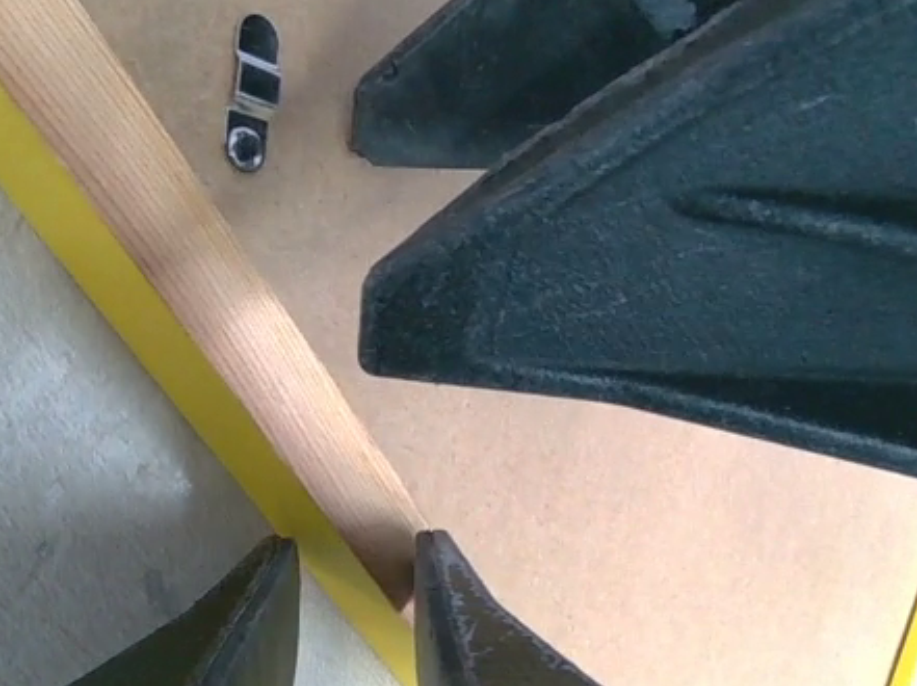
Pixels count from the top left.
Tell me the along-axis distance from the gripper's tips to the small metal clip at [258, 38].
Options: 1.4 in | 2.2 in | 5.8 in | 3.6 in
2.2 in
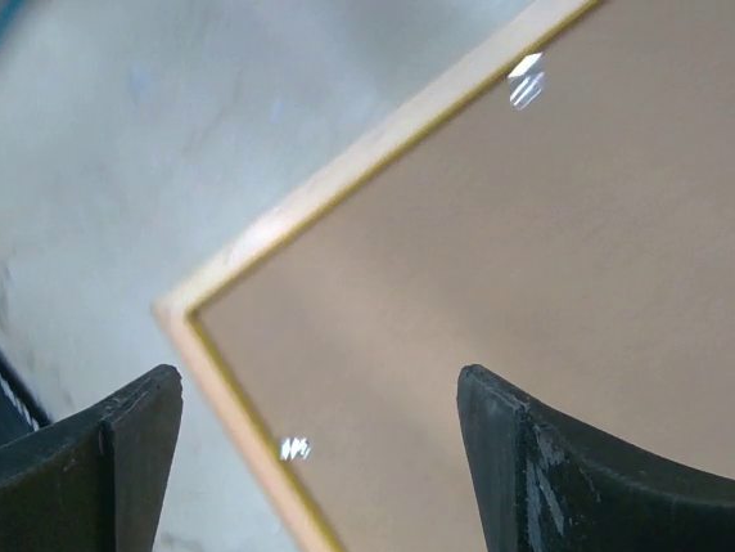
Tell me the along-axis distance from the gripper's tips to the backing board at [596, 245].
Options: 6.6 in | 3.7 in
3.7 in
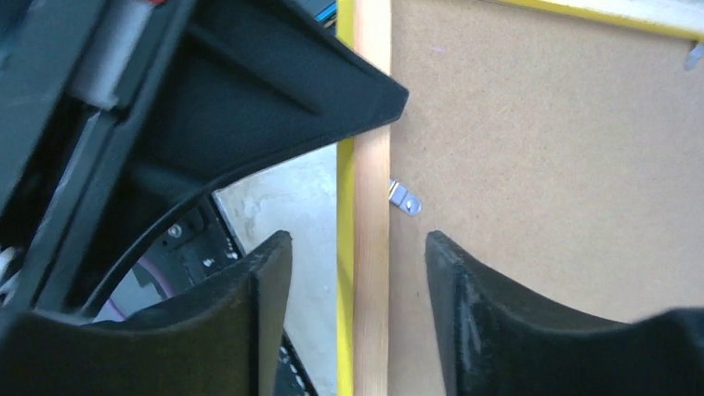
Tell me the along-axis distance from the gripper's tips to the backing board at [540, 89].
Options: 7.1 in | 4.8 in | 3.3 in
3.3 in
